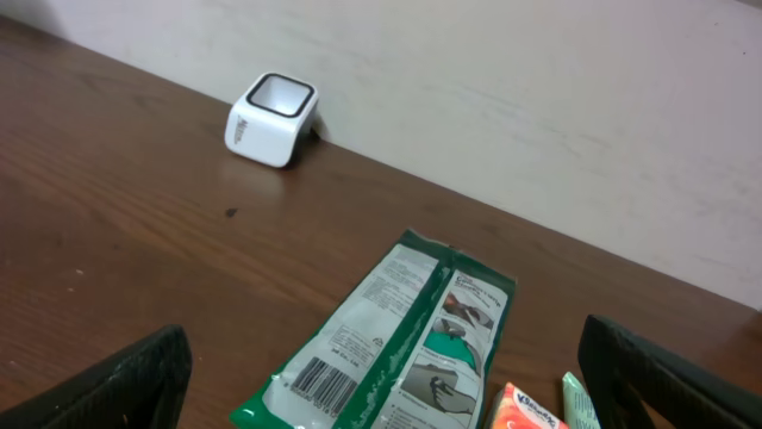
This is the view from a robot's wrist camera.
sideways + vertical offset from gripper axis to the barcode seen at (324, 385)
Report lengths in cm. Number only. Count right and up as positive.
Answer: -3.6, -13.7
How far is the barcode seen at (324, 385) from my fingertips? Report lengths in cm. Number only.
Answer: 18.0
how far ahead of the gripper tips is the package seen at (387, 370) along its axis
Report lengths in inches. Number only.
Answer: 5.3
